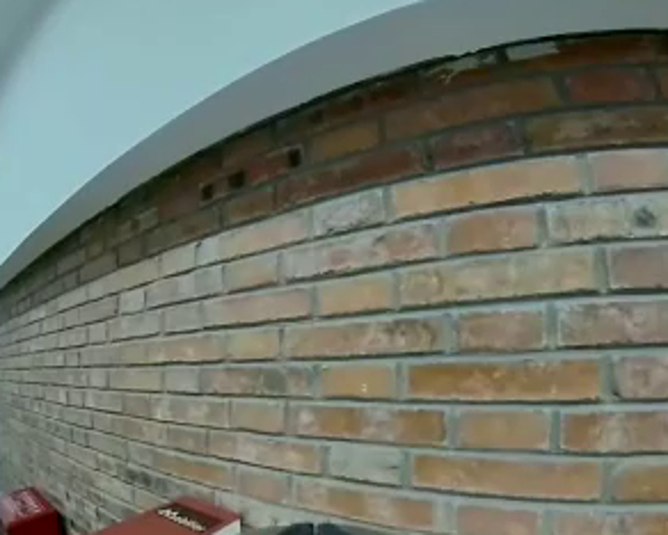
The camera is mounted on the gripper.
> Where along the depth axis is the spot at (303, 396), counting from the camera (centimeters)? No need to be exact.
47 centimeters
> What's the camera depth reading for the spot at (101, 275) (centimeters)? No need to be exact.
78 centimeters
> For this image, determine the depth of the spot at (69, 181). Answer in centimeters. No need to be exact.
64 centimeters
